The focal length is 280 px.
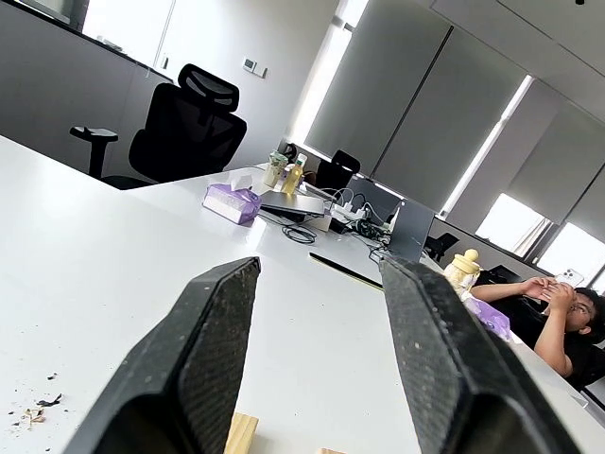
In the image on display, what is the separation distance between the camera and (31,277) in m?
0.269

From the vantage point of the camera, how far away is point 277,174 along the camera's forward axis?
49.73 inches

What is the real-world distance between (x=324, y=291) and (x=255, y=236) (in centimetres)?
20.8

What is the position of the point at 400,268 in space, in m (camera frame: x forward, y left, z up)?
(0.083, -0.025, -0.007)

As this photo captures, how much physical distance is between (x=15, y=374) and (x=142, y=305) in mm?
117

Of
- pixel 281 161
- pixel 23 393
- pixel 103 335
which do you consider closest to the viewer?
pixel 23 393

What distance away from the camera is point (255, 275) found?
101mm

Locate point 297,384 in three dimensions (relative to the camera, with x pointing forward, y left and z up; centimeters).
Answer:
(30.7, 1.7, -14.8)

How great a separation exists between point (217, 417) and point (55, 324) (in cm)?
26.2

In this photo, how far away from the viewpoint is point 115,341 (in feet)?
0.829

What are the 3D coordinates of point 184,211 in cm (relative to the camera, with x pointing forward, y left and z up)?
(58.2, 26.0, 7.0)

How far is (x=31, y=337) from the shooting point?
22.0 centimetres

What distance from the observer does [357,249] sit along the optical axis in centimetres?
100.3

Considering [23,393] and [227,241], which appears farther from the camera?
[227,241]

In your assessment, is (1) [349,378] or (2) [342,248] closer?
(1) [349,378]

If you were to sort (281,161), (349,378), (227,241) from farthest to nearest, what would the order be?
1. (281,161)
2. (227,241)
3. (349,378)

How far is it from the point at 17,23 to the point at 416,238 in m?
1.586

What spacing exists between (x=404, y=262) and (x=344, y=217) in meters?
1.328

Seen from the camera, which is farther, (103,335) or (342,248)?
(342,248)

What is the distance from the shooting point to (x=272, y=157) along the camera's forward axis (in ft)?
4.109

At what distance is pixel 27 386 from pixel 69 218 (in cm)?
26.4

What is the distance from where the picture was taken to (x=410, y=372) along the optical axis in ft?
0.237

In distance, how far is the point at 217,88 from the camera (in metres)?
1.551
